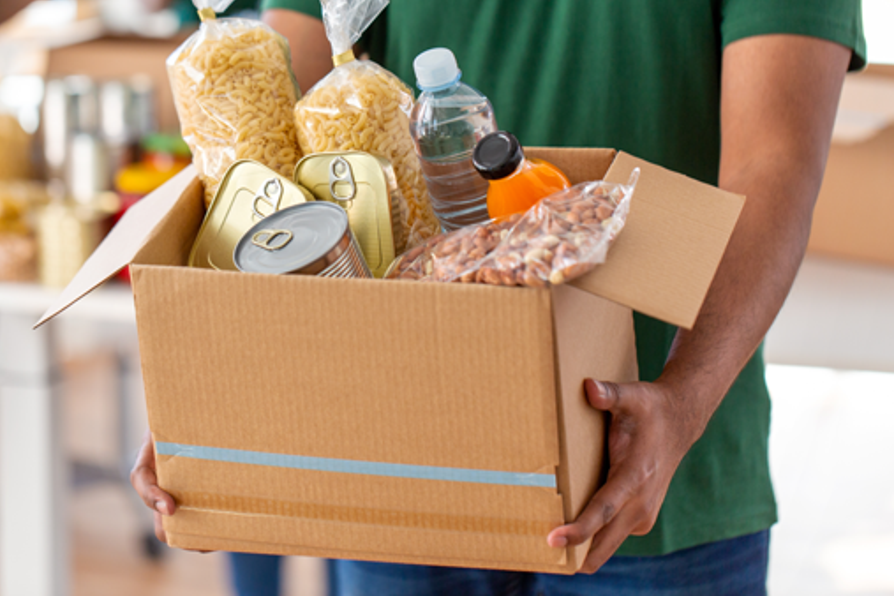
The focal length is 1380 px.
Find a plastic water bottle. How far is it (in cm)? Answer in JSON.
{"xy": [450, 138], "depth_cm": 113.5}
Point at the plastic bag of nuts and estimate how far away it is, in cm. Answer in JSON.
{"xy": [528, 242], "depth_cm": 96.3}
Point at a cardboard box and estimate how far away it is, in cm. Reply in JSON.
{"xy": [395, 383], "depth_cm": 99.0}
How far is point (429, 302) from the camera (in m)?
0.963
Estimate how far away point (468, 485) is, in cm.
101.2
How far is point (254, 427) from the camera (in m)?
1.027
